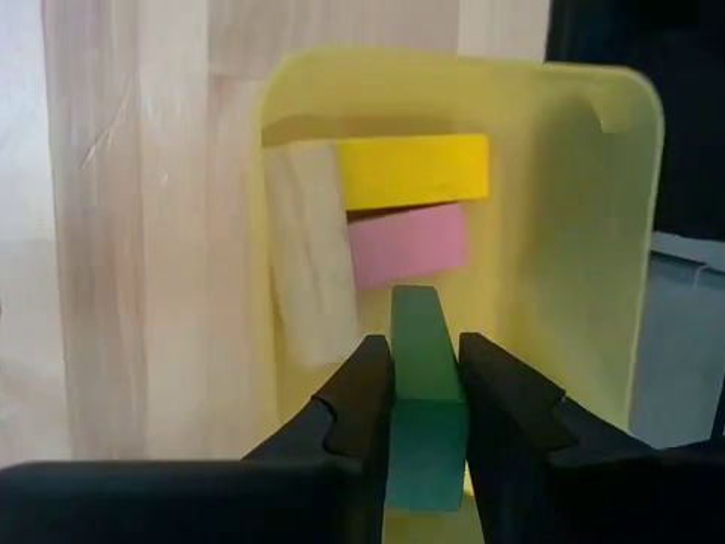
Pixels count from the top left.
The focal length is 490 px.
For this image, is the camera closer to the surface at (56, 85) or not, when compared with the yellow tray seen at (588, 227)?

Yes.

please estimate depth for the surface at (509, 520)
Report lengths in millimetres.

61 millimetres.

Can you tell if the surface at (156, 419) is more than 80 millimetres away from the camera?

Yes.

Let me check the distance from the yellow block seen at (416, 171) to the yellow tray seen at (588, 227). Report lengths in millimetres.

66 millimetres.

